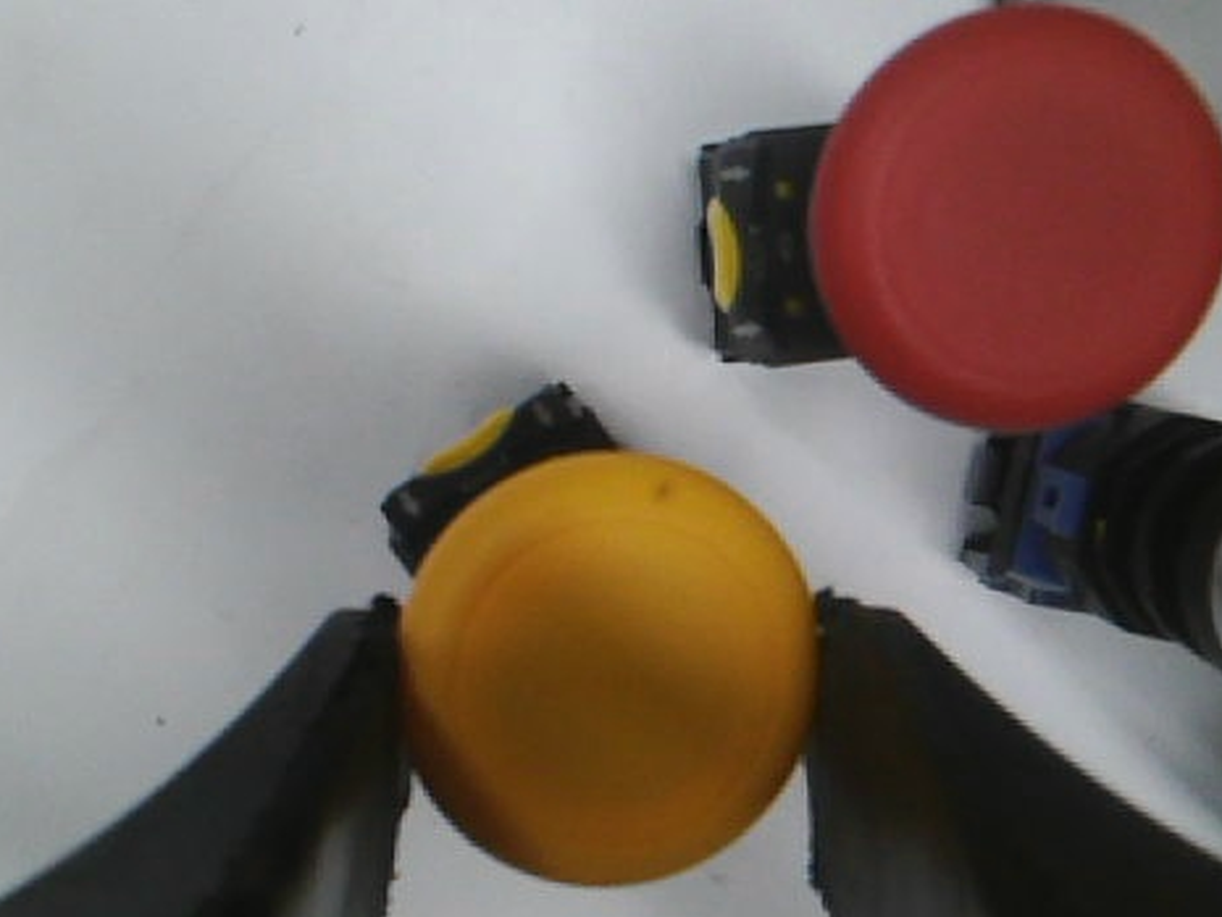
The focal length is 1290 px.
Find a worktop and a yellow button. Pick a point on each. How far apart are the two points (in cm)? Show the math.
Worktop: pixel (106, 222), depth ≈ 17.9 cm
Yellow button: pixel (613, 666), depth ≈ 11.3 cm
Difference in the image plane ≈ 8.4 cm
Depth difference = 17.9 - 11.3 = 6.6 cm
Total distance = √(difference in the image plane² + depth difference²) = √(8.4² + 6.6²) = 10.7 cm
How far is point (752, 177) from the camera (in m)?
0.147
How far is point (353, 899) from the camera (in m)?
0.103
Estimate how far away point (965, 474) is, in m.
0.195
